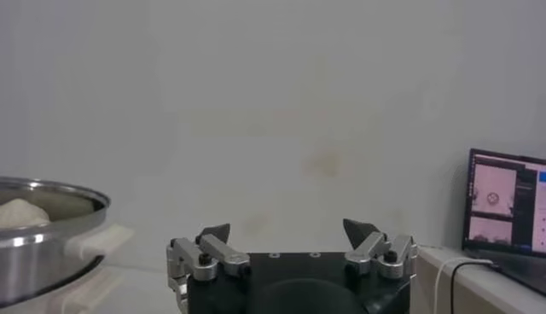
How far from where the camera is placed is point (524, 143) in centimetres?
71.2

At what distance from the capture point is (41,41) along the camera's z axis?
66.5cm

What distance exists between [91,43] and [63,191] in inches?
15.57

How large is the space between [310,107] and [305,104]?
0.045 feet

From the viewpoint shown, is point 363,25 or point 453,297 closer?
point 453,297

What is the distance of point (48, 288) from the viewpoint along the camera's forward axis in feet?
0.949

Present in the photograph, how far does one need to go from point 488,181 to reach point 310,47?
0.539m

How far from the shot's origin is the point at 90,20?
2.183ft

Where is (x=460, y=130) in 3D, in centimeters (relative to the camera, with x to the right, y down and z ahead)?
(46.5, -8.0, 70.0)

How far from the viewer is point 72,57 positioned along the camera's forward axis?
26.33 inches

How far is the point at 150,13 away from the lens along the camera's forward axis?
65.9 cm

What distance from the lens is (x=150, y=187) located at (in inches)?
26.61

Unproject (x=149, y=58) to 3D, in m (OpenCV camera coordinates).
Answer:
(-0.301, -0.248, 0.670)

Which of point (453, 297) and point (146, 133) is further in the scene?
point (146, 133)

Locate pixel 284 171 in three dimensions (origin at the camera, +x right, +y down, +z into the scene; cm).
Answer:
(2.3, 2.4, 67.8)

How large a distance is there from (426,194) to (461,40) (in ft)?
1.289

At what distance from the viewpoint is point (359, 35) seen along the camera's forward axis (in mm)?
680

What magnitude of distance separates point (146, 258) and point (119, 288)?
0.104 meters

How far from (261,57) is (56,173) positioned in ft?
1.858

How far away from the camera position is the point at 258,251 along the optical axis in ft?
2.232
